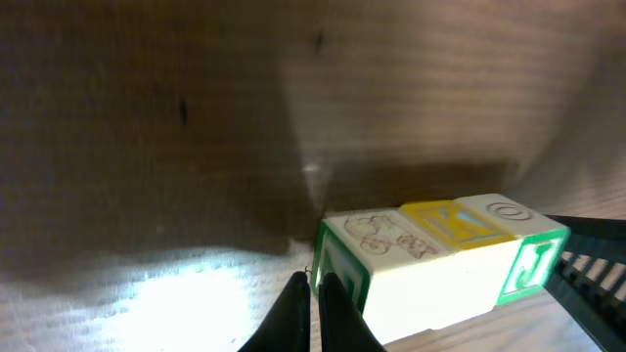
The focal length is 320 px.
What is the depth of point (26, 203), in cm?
6.9
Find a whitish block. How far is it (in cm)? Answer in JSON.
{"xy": [542, 234], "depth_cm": 11.0}
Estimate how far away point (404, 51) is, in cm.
9.4
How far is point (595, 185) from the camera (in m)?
0.180
